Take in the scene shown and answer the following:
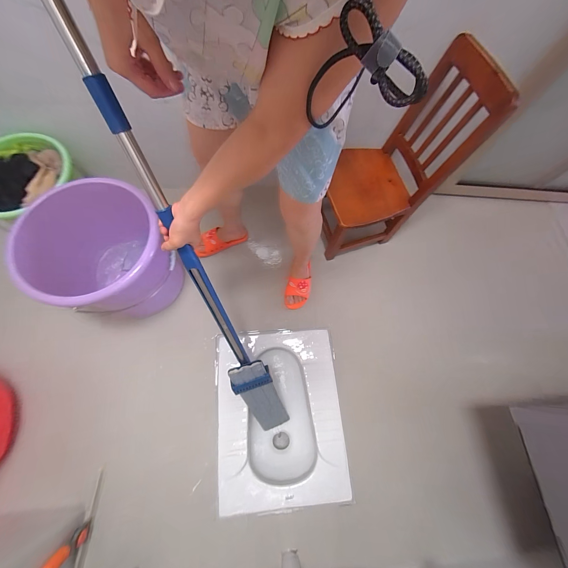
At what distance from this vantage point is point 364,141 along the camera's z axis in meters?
1.037

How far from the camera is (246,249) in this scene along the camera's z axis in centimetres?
124.2

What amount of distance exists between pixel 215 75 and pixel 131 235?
774mm

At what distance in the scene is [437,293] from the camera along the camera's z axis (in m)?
1.321

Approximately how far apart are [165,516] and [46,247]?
3.157 ft

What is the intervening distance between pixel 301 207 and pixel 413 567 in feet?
3.540

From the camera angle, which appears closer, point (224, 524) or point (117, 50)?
point (117, 50)

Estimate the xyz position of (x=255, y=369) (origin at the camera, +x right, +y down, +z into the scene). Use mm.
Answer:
(-88, 264, 779)

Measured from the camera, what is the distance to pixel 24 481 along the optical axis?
792 mm

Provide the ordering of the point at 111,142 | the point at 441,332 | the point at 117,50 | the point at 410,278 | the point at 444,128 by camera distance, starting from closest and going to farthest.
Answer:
the point at 117,50 < the point at 444,128 < the point at 111,142 < the point at 441,332 < the point at 410,278

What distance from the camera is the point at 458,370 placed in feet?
3.597

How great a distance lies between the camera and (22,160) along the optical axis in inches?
33.64

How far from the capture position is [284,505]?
32.14 inches

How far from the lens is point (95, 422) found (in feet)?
3.048

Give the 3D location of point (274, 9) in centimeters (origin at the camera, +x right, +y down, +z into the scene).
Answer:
(-0.7, -20.1, 18.6)

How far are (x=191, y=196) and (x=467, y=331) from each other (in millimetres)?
1313

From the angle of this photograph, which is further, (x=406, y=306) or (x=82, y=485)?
(x=406, y=306)

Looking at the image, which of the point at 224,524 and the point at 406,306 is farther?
the point at 406,306

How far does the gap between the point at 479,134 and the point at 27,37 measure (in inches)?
49.61

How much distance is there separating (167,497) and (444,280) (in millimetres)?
1525

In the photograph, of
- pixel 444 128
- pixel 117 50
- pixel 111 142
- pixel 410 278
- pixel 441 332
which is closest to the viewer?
pixel 117 50

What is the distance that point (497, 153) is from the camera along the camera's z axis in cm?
130.0

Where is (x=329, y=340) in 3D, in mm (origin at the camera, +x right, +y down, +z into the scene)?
(179, 223, 995)
